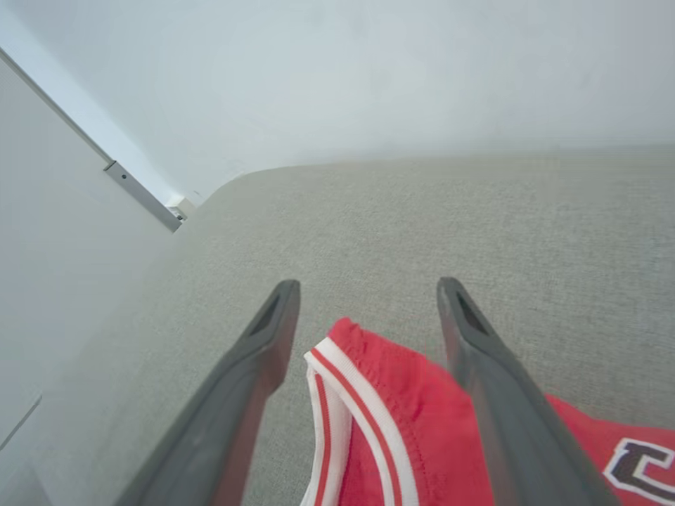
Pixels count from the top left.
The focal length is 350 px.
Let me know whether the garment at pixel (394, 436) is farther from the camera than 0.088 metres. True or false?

true

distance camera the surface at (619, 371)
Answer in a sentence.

The picture puts the surface at (619, 371) at a depth of 0.160 metres.

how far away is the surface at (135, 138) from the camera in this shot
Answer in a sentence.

The surface at (135, 138) sits 1.029 metres from the camera.

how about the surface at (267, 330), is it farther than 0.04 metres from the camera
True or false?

true

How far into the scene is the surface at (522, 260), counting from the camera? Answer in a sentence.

The camera sees the surface at (522, 260) at a depth of 0.235 metres.

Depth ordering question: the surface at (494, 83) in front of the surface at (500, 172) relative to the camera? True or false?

false

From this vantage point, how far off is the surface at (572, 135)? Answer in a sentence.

The distance between the lens and the surface at (572, 135) is 0.432 metres.

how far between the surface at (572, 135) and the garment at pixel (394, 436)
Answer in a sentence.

Measured in 3D, the distance from the surface at (572, 135) to the garment at pixel (394, 436) is 0.466 metres.

